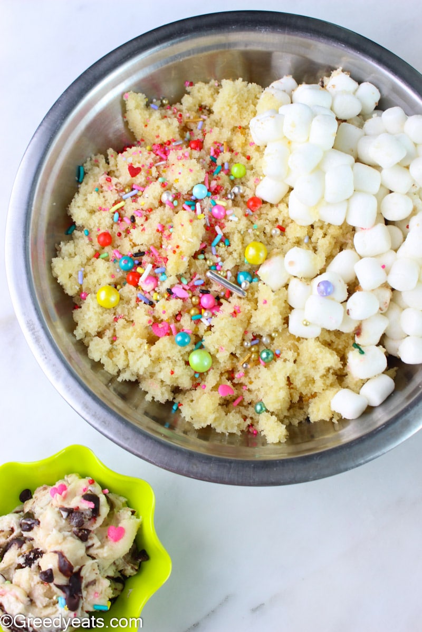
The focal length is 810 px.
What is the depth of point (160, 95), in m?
0.307
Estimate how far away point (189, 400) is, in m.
0.290
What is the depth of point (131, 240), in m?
0.293
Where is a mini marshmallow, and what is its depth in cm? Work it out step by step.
Pixel: (312, 95)
Endpoints: (293, 92), (332, 99)
Size in pixels = √((332 − 293)² + (99 − 92)²) = 40 px
True size ≈ 1.4 cm
Depth = focal length × true size / size in pixels = 810 × 1.4 / 40 = 28.4 cm
